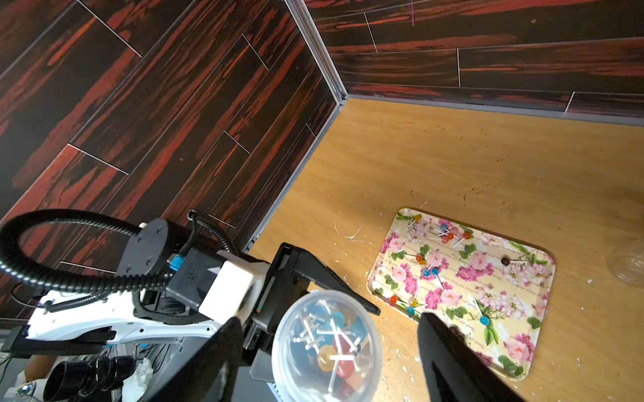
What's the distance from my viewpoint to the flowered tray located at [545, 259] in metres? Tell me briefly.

Approximately 0.404 meters.

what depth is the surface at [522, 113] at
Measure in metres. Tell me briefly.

About 0.544 meters.

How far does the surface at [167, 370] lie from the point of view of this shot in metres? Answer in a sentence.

The surface at [167, 370] sits about 0.709 meters away.

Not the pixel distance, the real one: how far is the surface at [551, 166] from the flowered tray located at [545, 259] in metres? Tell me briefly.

Straight line: 0.191 meters.

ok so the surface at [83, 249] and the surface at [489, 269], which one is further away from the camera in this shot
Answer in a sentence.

The surface at [83, 249] lies farther out.

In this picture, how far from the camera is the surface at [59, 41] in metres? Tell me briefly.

About 0.416 meters from the camera.

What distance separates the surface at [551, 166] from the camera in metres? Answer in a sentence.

The surface at [551, 166] sits about 0.466 meters away.

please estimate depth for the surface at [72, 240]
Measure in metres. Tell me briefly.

Looks like 0.513 meters.

